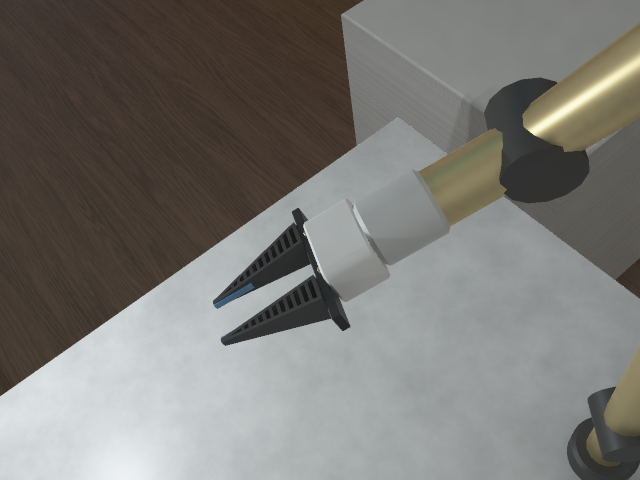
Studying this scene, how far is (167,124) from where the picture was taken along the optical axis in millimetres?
2338

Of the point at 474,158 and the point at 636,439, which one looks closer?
the point at 474,158

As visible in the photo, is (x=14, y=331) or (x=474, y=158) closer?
(x=474, y=158)

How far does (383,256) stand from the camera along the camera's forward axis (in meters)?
0.417

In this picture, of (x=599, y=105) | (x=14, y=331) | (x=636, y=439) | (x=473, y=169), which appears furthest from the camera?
(x=14, y=331)

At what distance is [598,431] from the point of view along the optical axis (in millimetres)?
640

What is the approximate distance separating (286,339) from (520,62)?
26.85 inches

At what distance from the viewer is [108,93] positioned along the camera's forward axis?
8.091 feet

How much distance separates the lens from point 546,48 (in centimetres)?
121.0

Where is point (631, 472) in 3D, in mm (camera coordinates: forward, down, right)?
(688, 235, 315)

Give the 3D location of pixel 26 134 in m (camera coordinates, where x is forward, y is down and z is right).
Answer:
(2.399, -0.372, -1.036)

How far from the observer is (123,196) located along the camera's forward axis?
2179 mm

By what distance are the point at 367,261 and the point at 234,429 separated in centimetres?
46.2

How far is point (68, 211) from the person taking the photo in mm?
2173

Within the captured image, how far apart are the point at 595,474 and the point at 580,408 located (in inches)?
3.48

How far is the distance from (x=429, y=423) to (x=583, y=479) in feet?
0.555

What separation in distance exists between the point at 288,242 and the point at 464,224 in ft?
1.665

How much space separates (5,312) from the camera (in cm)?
198.5

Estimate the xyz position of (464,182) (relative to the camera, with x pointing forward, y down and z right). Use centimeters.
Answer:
(40.6, -3.4, 8.6)

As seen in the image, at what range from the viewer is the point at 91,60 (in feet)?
8.477

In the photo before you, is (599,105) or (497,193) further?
(497,193)

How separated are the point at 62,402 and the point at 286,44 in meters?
1.895

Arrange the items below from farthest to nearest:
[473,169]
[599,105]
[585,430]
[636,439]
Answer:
[585,430], [636,439], [473,169], [599,105]
